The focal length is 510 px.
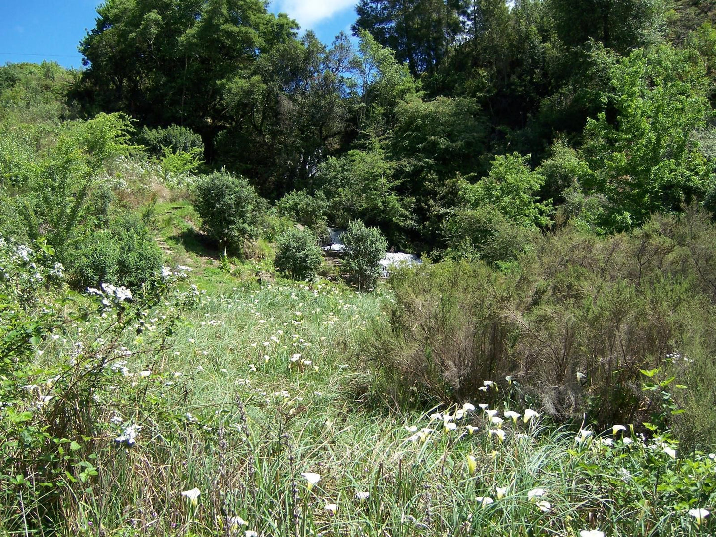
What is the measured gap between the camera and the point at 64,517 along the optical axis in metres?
2.29

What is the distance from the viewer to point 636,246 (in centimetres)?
530

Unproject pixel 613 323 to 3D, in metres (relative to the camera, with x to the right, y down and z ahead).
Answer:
(1.64, 0.35, 3.26)

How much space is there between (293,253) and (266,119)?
1390 cm

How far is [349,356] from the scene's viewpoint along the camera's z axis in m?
4.54

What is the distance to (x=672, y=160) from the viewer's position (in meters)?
10.1

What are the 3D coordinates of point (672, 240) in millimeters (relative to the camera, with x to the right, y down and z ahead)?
(3424, -311, 5535)

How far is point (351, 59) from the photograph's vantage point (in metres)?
21.9

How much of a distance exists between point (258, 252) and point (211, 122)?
15401 millimetres

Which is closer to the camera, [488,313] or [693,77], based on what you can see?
[488,313]

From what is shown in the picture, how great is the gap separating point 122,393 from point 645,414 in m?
3.07

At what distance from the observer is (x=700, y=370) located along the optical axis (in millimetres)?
2680

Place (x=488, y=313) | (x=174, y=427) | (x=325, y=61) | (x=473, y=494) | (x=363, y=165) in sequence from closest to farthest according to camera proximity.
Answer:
(x=473, y=494), (x=174, y=427), (x=488, y=313), (x=363, y=165), (x=325, y=61)

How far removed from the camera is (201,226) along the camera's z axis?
11672mm

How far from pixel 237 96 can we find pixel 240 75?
145 centimetres

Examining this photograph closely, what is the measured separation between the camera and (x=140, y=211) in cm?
1171

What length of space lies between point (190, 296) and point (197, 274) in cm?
633

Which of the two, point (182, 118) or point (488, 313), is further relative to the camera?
point (182, 118)

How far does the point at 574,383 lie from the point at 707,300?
1400mm

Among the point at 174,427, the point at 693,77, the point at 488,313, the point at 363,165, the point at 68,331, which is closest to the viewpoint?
the point at 174,427

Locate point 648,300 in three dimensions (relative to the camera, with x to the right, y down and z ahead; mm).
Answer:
(1981, 221, 3459)

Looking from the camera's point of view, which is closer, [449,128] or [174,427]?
[174,427]

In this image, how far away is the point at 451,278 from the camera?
14.7 ft
